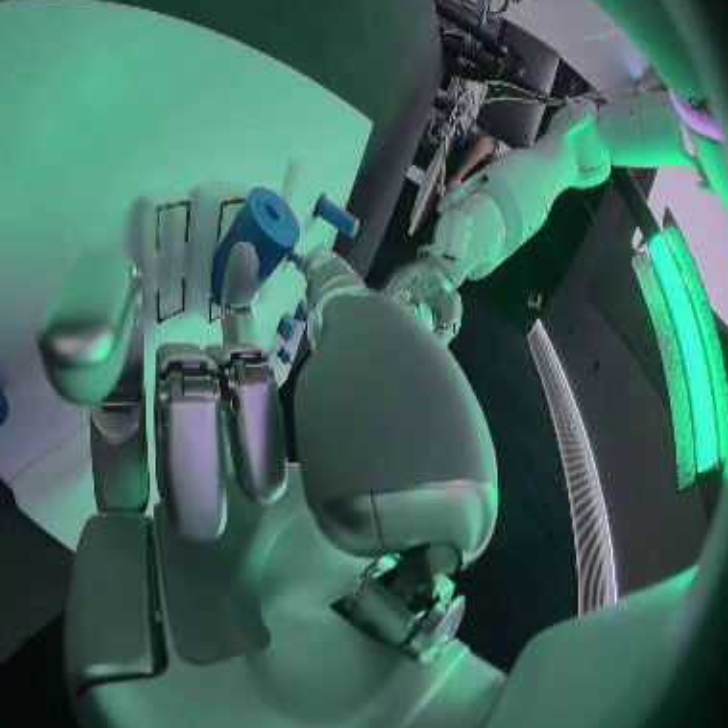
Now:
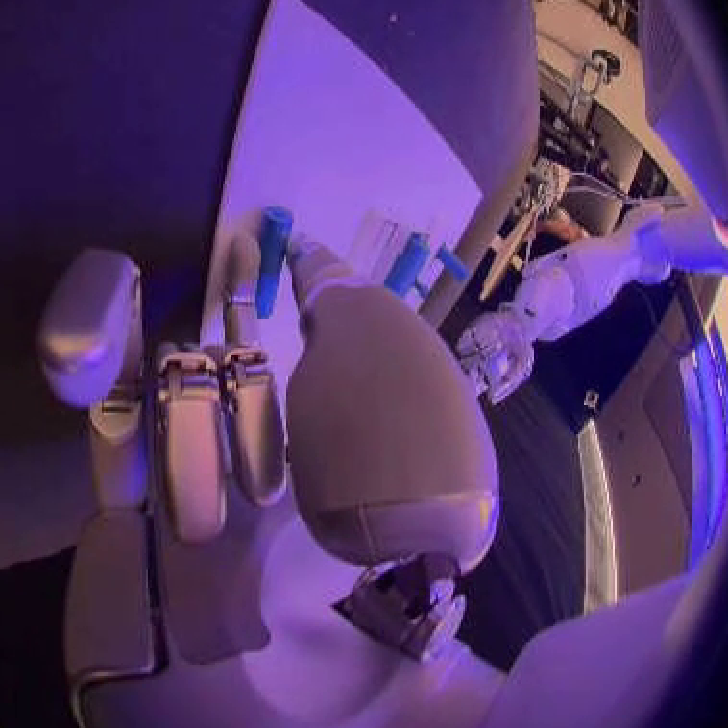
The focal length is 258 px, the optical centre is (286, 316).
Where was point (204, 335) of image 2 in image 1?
out of view
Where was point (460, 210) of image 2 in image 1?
[339, 147]
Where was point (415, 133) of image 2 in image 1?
[188, 57]
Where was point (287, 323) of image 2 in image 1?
hidden
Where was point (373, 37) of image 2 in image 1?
out of view
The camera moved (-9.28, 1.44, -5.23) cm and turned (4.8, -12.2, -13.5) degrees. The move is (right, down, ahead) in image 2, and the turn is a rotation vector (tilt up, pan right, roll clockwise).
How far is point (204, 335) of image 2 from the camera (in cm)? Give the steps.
Match in image 1: out of view, so can't triangulate
Estimated depth ≈ 14.4 cm
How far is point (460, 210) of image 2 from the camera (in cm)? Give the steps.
Match in image 1: (339, 147)
Lens distortion: too large to triangulate
Estimated depth ≈ 28.0 cm
